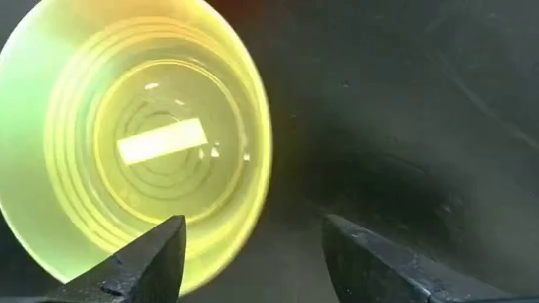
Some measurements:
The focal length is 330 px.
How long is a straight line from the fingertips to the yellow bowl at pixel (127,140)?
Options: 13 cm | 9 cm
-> 9 cm
